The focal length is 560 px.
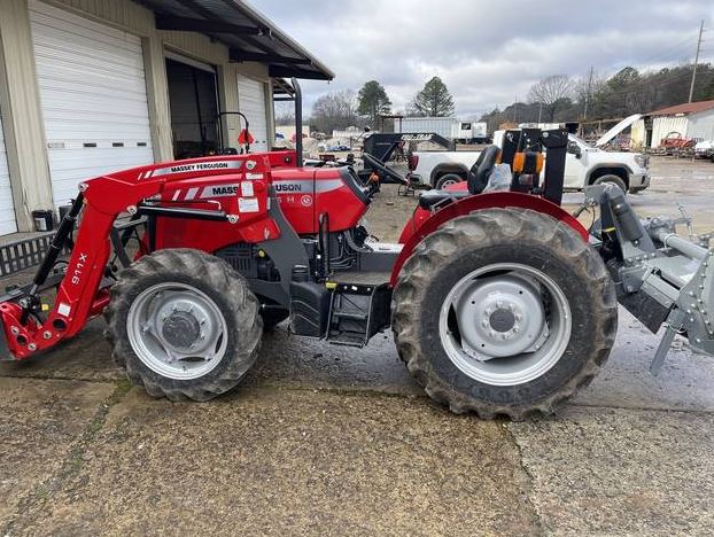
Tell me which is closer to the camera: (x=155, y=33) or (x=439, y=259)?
(x=439, y=259)

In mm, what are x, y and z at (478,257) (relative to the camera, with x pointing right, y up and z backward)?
(635, 57, -2939)

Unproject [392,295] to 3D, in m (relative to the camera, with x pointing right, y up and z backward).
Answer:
(0.21, -0.16, -3.37)

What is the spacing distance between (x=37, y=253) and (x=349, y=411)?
337cm

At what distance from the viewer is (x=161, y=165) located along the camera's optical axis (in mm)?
3385

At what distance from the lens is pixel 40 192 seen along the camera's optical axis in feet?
26.2

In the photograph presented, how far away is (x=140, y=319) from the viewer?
132 inches

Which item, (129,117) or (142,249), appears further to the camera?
(129,117)

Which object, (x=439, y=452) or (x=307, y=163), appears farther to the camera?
(x=307, y=163)

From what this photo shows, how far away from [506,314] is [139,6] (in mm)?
10118

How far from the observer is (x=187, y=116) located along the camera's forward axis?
16.7 metres

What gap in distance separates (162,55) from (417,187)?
7.48m

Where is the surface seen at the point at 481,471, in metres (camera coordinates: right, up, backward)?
(0.59, -0.97, -2.68)

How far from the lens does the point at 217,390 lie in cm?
325

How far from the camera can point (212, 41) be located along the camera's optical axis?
14.0m

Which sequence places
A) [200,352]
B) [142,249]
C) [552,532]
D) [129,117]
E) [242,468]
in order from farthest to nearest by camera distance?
[129,117] > [142,249] > [200,352] > [242,468] > [552,532]

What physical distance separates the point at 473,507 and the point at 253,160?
7.27 feet

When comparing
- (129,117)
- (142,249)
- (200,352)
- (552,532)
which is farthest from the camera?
(129,117)

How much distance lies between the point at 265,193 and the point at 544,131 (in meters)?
1.78

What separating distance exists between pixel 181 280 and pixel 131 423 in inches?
33.3

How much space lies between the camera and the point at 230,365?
3199 millimetres

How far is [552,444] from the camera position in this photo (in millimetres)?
2891

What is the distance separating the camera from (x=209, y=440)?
2.96 metres
